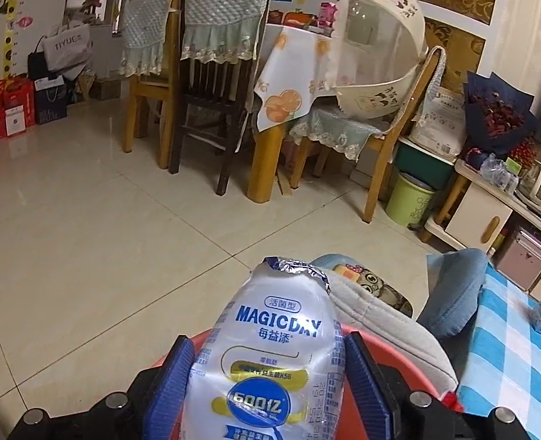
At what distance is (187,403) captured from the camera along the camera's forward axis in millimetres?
89

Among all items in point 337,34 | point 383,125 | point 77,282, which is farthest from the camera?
point 383,125

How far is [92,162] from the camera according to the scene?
1466 mm

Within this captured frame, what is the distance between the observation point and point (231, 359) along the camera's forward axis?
10.0cm

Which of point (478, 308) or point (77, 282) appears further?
point (77, 282)

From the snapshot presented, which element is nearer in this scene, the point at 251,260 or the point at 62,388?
the point at 62,388

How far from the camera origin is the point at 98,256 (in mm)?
898

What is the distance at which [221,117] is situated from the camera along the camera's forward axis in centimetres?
157.0

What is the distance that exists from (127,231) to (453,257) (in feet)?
3.367

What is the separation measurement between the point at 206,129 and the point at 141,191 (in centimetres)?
50.7

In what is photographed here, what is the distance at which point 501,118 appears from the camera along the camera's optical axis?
1.044 m

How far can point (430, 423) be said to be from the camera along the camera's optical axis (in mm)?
55

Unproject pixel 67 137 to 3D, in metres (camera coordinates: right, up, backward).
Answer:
(-1.427, 0.641, -1.766)

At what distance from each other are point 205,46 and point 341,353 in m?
1.203

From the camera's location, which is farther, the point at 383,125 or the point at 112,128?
the point at 112,128

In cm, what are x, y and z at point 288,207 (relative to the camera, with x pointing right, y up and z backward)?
(8.2, 6.0, -140.2)

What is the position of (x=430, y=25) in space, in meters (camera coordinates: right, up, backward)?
(0.864, 1.111, -1.260)

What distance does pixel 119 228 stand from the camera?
1.040 meters

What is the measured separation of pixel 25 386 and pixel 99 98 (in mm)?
3030

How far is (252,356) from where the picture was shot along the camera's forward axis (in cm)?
10.1

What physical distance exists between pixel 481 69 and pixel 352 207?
108.0 cm

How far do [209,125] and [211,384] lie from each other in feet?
5.241

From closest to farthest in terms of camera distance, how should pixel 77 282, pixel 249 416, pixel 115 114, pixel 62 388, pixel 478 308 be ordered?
pixel 249 416 → pixel 478 308 → pixel 62 388 → pixel 77 282 → pixel 115 114
